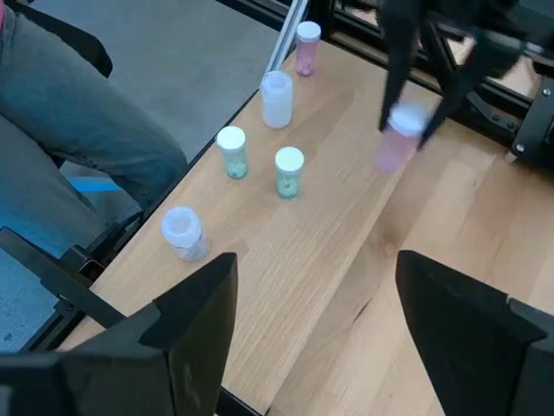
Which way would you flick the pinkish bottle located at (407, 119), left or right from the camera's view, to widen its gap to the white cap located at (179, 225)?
right
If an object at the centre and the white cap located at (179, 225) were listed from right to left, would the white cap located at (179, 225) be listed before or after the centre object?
after
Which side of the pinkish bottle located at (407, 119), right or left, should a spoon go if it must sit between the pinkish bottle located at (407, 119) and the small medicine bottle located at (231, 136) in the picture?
left
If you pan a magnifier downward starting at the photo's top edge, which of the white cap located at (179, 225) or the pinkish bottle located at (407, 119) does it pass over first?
the pinkish bottle
